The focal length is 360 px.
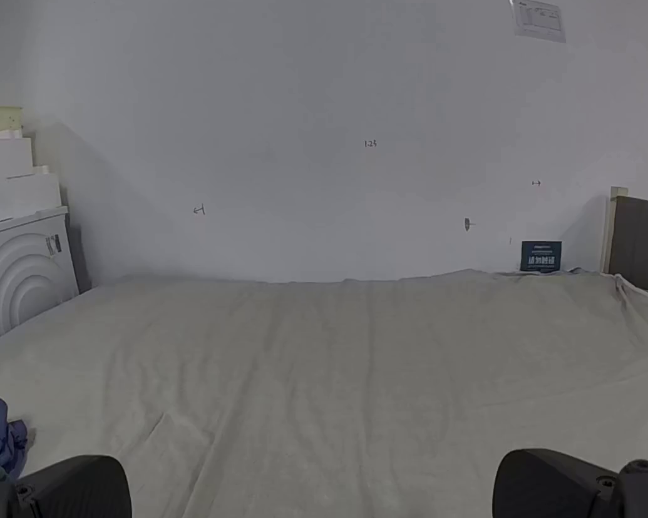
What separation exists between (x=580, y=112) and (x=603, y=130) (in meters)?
0.125

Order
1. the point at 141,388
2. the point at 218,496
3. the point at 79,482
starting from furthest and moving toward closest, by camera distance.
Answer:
the point at 141,388 > the point at 218,496 > the point at 79,482

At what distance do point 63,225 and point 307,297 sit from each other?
1088 millimetres

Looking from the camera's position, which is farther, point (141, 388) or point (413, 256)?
point (413, 256)

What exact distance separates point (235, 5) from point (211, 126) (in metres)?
0.491

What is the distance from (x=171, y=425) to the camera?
0.485 m

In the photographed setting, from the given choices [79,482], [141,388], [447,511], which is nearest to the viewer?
[79,482]

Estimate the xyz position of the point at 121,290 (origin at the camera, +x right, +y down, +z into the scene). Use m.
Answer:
(-0.739, 0.106, 1.166)

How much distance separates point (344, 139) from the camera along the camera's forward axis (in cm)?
119.8

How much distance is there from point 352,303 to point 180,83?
1.047m

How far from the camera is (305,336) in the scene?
78.6 cm

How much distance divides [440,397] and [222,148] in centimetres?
110.8

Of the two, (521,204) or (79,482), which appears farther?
(521,204)

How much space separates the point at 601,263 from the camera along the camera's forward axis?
113.8 cm

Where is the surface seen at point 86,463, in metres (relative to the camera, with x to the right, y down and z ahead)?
(-0.060, 0.050, 0.066)

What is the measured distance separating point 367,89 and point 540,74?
658 millimetres

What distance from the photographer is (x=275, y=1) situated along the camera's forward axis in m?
1.096

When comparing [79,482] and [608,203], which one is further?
[608,203]

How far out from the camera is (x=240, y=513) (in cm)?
33.6

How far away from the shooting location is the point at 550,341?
2.189 feet

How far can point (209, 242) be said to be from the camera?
4.370 ft

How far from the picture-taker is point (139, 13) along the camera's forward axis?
113.7 cm

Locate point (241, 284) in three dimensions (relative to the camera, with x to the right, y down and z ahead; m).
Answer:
(-0.288, 0.087, 1.219)
